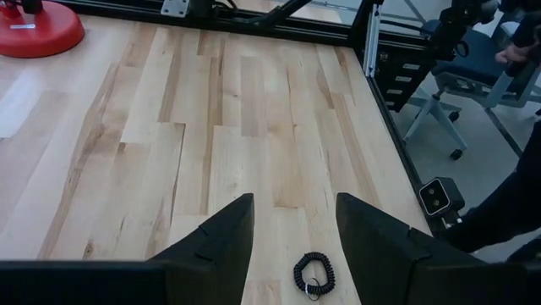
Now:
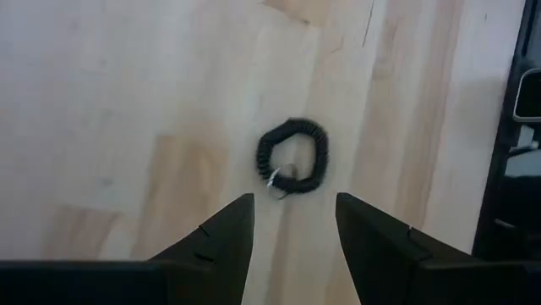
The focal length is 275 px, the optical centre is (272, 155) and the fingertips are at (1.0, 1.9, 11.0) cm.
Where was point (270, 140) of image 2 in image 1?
[298, 268]
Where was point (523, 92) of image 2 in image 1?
[424, 200]
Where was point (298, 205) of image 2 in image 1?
[327, 302]
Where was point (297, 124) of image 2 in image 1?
[310, 256]
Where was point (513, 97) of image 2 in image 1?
[422, 204]
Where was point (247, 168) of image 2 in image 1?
[291, 286]
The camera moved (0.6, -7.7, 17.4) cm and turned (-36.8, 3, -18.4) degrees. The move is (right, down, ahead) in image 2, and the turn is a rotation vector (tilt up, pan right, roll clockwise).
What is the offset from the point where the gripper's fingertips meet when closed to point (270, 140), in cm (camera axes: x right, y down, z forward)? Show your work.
In image 1: (298, 268)
Lens distortion: small
Without the rotation = (298, 268) rotated by (36.8, -3, 18.4) degrees = (275, 87)
Disparity in y = 87 - 140 = -53 px
Pixels from centre = 87 - 155 = -68 px
Depth = (focal length * move down - pixels from centre * move ahead) / disparity = (275 * (-7.7) - (-68) * 17.4) / (-53) = (-2117.5 - (-1183.2)) / (-53) = -934.3 / (-53) = 17.6 cm
Right of the camera = (x - centre x) * depth / focal length = (270 - 272) * 17.6 / 275 = -0.1 cm
Down from the camera = (y - centre y) * depth / focal length = (140 - 155) * 17.6 / 275 = -1.0 cm
From the fingertips = (right, down, depth) - fingertips = (-0.1, -1.0, 17.6) - (1.0, 1.9, 11.0) = (-1.1, -2.9, 6.6) cm
Between the fingers? no
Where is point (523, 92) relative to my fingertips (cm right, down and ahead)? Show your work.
In image 1: (424, 200)
Lens distortion: small
Without the rotation = (424, 200) rotated by (36.8, -3, 18.4) degrees = (420, 65)
Disparity in x = 420 - 523 = -103 px
Pixels from centre = 420 - 272 = 148 px
Depth = (focal length * move right - pixels from centre * move ahead) / disparity = (275 * 0.6 - 148 * 17.4) / (-103) = (165 - 2575.2) / (-103) = -2410.2 / (-103) = 23.4 cm
Right of the camera ~ 21.7 cm
Down from the camera ~ -5.4 cm
From the fingertips = (right, down, depth) - fingertips = (21.7, -5.4, 23.4) - (1.0, 1.9, 11.0) = (20.7, -7.3, 12.4) cm
Between the fingers? no
